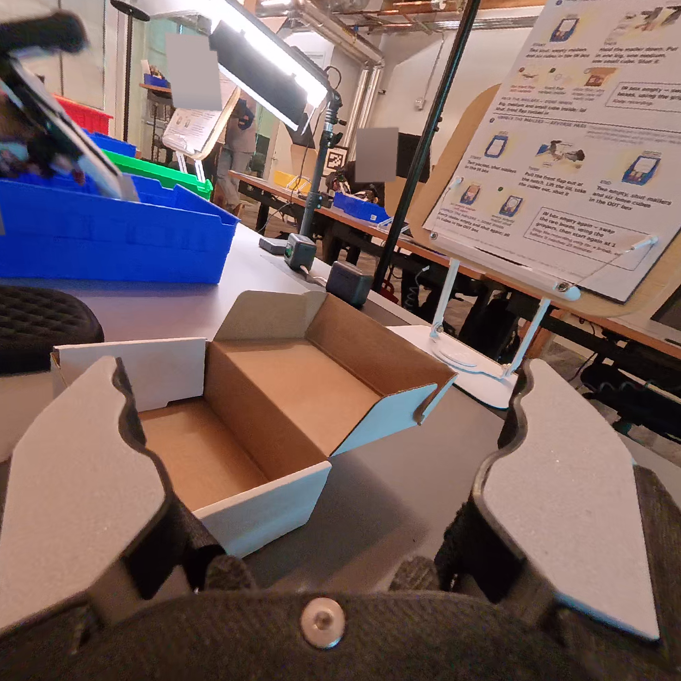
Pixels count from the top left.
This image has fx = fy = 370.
Operator: distance camera pixel (284, 207)
a) 7499 mm
b) 2859 mm
c) 1765 mm
d) 4630 mm
Robot: b
Operator: distance camera pixel (545, 101)
a) 1050 mm
b) 515 mm
c) 253 mm
Robot: b
Operator: distance camera pixel (353, 554)
a) 222 mm
b) 118 mm
Robot: a
Operator: distance camera pixel (326, 556)
a) 780 mm
b) 329 mm
c) 214 mm
d) 507 mm
Robot: c
Operator: distance camera pixel (583, 228)
a) 460 mm
b) 895 mm
Robot: a
Operator: distance camera pixel (492, 328)
a) 1062 mm
b) 2138 mm
Robot: b
